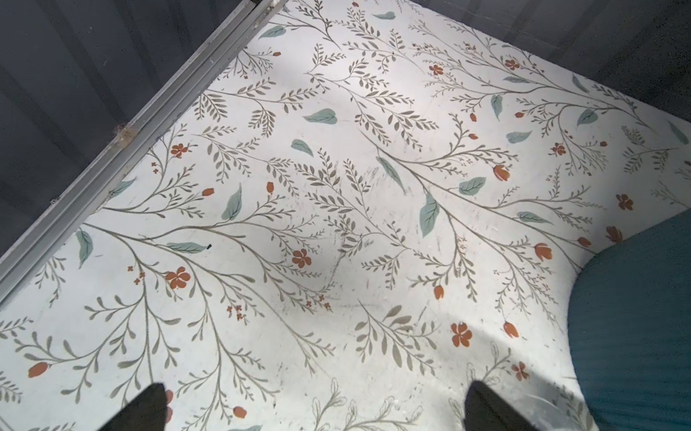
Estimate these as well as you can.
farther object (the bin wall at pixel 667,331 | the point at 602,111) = The point at 602,111.
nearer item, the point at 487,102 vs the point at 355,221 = The point at 355,221.
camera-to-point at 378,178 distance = 27.3 cm.
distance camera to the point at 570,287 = 26.1 cm.
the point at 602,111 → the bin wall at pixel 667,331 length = 26.3 cm.
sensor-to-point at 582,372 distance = 22.8 cm.
